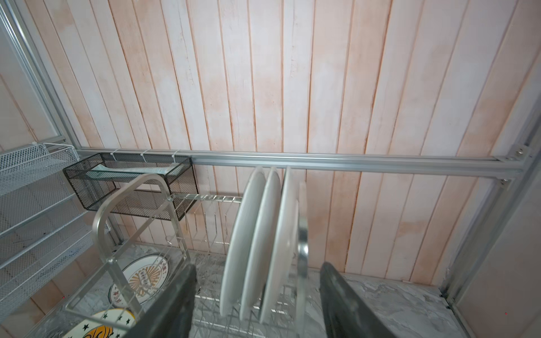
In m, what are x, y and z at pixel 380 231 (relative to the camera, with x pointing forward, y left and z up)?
(0.554, -0.365, -0.183)

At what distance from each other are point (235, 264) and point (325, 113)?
395 millimetres

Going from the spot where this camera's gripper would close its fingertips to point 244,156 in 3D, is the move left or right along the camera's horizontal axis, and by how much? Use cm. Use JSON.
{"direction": "left", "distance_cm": 3.3}

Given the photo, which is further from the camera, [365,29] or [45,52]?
[45,52]

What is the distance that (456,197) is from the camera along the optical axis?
0.467 m

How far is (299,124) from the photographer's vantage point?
490 mm

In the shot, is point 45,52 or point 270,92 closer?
point 270,92

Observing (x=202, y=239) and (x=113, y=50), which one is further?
(x=202, y=239)

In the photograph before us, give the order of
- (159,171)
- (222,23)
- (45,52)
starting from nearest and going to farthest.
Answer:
(222,23), (159,171), (45,52)

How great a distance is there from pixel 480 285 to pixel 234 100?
776mm

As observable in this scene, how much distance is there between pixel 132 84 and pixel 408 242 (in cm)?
90.5

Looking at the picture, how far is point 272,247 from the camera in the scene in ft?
0.675

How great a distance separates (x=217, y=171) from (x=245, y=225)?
0.417 meters

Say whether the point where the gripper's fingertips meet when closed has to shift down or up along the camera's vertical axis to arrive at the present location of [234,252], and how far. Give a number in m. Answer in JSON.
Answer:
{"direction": "down", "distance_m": 0.034}

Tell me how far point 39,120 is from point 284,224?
793 millimetres

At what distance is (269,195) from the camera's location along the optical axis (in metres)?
0.215

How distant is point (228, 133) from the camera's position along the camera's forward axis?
54.5cm

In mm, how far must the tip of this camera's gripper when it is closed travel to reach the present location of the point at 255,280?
117

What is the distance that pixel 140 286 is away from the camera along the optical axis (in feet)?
2.016

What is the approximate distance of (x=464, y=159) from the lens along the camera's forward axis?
1.367ft

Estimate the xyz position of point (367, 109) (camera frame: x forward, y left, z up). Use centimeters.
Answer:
(44.0, -25.7, 12.3)

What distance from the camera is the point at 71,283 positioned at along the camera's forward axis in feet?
2.167

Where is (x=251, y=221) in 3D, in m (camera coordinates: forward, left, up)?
(0.209, 0.006, -0.057)

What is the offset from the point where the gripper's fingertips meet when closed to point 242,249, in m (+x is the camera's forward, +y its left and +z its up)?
(0.105, 0.015, -0.032)

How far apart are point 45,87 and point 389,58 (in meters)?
0.924

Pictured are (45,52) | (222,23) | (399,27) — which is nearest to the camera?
(399,27)

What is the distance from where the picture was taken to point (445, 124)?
0.413 meters
